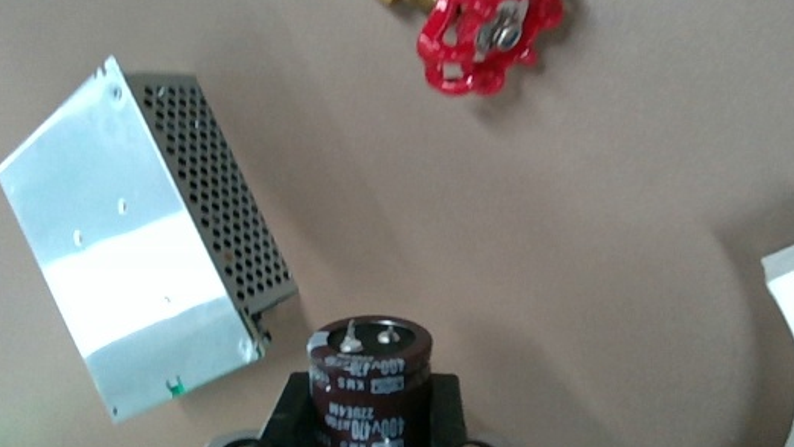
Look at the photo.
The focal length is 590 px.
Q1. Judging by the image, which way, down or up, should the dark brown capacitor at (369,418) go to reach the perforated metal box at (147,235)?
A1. up

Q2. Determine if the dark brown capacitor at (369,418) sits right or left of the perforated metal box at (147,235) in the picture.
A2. right

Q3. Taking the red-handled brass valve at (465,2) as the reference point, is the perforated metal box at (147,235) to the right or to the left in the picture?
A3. left

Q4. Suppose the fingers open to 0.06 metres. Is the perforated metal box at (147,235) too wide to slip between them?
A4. Yes

